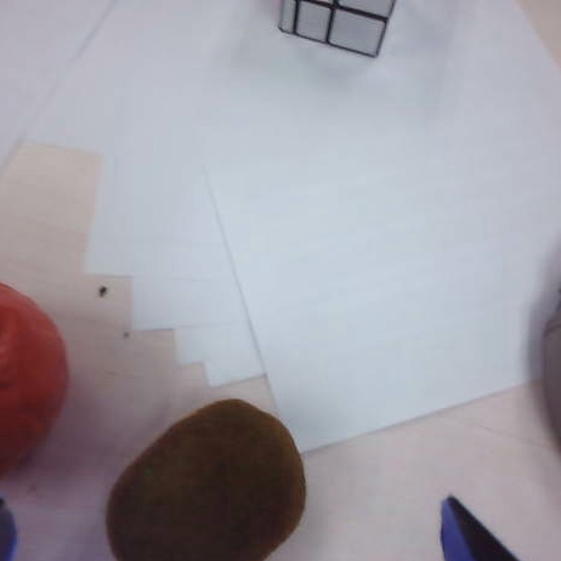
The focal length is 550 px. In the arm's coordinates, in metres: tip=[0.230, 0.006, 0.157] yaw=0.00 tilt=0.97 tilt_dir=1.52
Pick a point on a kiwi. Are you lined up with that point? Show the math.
Kiwi: at (207, 492)
Spot straight below the gripper: (228, 516)
Offset right in the image ≈ -0.008 m
Offset up in the image ≈ 0.007 m
Image right, in the arm's axes = (cos(yaw), sin(yaw)) = (cos(0.00), sin(0.00)) = (1.000, 0.000)
Image up, in the arm's axes = (-sin(yaw), cos(yaw)) = (0.000, 1.000)
Move = offset right * image right + offset up * image up = -0.008 * (1.000, 0.000) + 0.007 * (0.000, 1.000) = (-0.008, 0.007) m
New position = tip + move = (0.230, 0.006) + (-0.008, 0.007) = (0.222, 0.013) m
Length of the move = sqrt((-0.008)^2 + 0.007^2) = 0.011 m
Lined up (within 0.02 m)? 0.011 < 0.02, so yes
